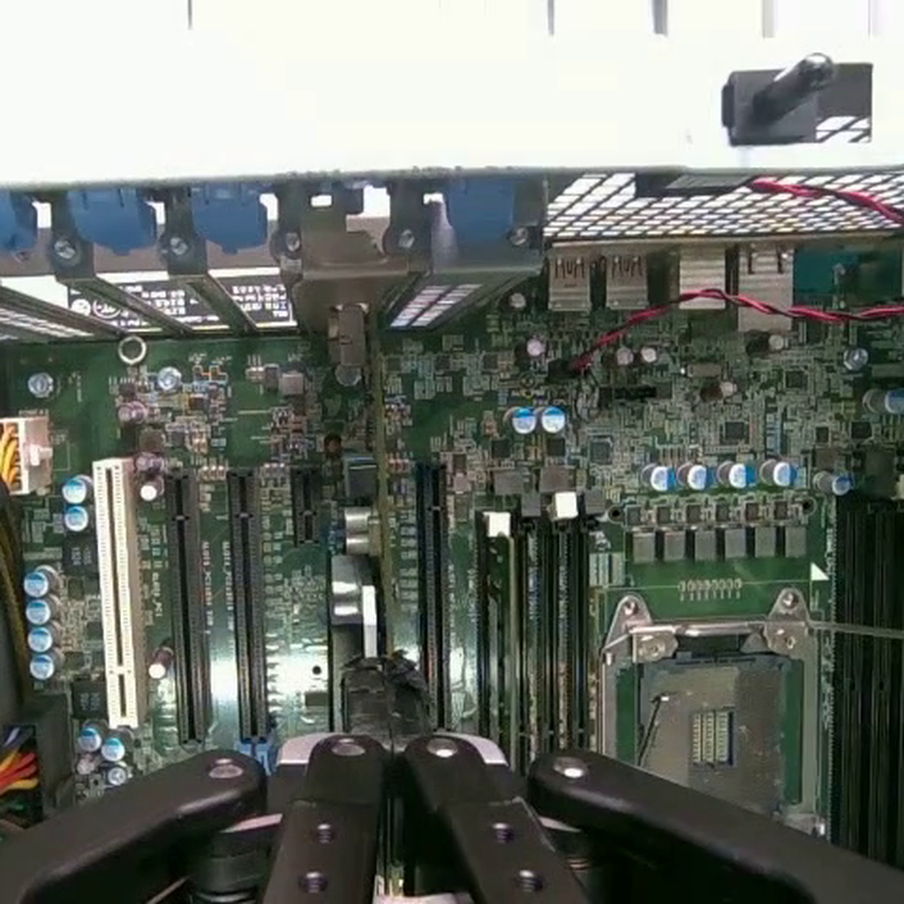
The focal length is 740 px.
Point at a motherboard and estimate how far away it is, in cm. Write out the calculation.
Location: (592, 554)
Opposite edges: (23, 517), (841, 557)
Size in pixels = √((841 - 23)² + (557 - 517)²) = 819 px
Actual size ≈ 27.5 cm
Depth = focal length × actual size / size in pixels = 740 × 27.5 / 819 = 24.8 cm
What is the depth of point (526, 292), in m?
0.236
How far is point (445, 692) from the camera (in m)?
0.247
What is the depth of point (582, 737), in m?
0.252
